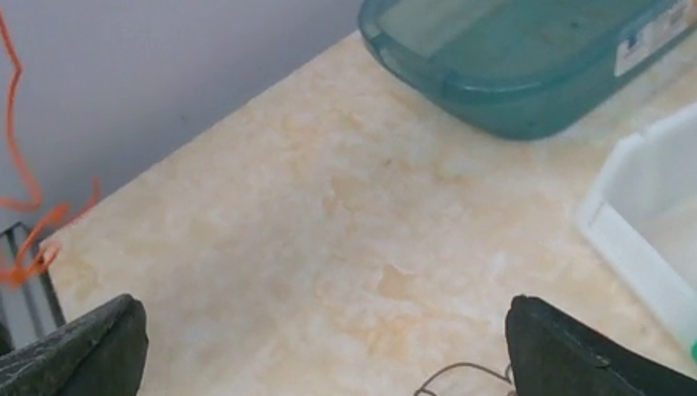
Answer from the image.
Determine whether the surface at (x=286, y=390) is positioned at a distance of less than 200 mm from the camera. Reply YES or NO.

NO

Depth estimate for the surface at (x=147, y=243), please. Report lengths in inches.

Looks like 25.4 in.

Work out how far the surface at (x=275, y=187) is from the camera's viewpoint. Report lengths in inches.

25.1 in or so.

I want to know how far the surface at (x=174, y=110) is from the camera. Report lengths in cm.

Somewhere near 76.2 cm.

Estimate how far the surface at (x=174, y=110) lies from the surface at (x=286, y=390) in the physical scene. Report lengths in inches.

Somewhere around 15.6 in.

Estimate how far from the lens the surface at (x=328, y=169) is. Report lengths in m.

0.629 m or so.

